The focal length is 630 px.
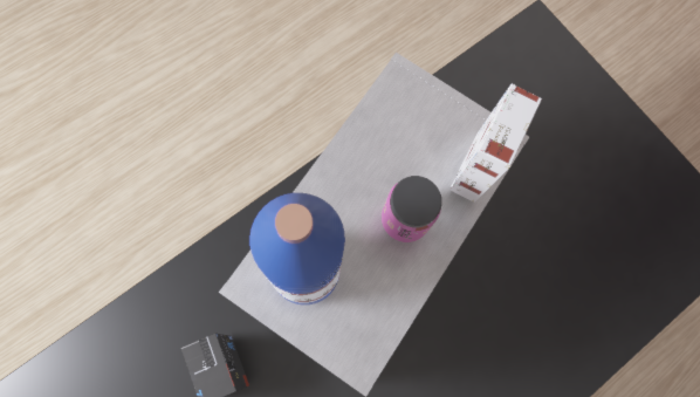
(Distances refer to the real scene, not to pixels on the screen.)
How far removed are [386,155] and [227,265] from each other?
0.52 m

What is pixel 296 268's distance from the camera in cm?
55.7

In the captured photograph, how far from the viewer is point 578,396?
1.21 meters

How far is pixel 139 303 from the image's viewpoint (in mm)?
1218

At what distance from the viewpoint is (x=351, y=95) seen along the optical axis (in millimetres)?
2289

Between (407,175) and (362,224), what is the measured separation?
9.2 cm

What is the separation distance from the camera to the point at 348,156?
85.1 cm

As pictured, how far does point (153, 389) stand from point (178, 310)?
0.14m

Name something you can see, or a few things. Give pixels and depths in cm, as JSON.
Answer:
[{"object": "jar", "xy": [411, 209], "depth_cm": 72.9}, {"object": "bottle", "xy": [299, 246], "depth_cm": 53.3}, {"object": "box", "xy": [495, 143], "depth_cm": 68.2}]

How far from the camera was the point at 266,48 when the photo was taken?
2321 millimetres

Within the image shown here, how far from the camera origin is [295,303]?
80.3cm

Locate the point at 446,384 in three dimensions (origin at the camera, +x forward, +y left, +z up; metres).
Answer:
(1.203, -0.183, -0.351)

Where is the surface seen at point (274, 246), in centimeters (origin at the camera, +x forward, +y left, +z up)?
(54.5, 6.5, -4.1)

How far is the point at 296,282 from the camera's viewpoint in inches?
22.56
